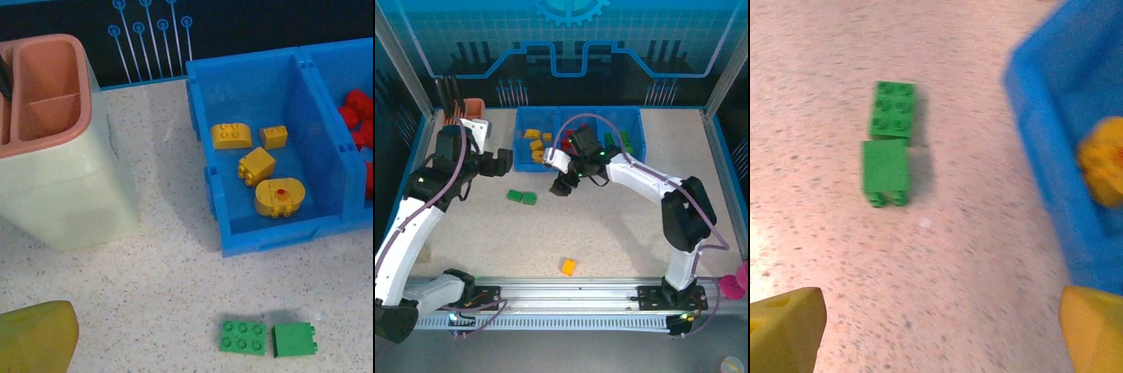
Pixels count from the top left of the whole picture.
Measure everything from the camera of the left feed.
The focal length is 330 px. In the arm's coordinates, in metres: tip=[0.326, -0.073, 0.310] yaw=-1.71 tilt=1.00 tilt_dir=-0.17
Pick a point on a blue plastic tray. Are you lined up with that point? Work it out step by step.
Blue plastic tray: pixel (283, 238)
Spot straight below the gripper: (226, 371)
Offset right in the image: about 0.062 m
Offset up in the image: about 0.134 m
Image right, in the arm's axes = (cos(yaw), sin(yaw)) = (cos(-1.71), sin(-1.71)) = (-0.139, -0.990)
Image up, in the arm's axes = (-sin(yaw), cos(yaw)) = (0.990, -0.139)
Move = offset right * image right + offset up * image up = 0.062 * (-0.139, -0.990) + 0.134 * (0.990, -0.139) = (0.124, -0.080) m
Goal = tip + move = (0.326, -0.073) + (0.124, -0.080) = (0.450, -0.153) m
Length of the move = sqrt(0.124^2 + (-0.080)^2) = 0.148 m
Lined up (within 0.02 m)? 0.148 >= 0.02, so no
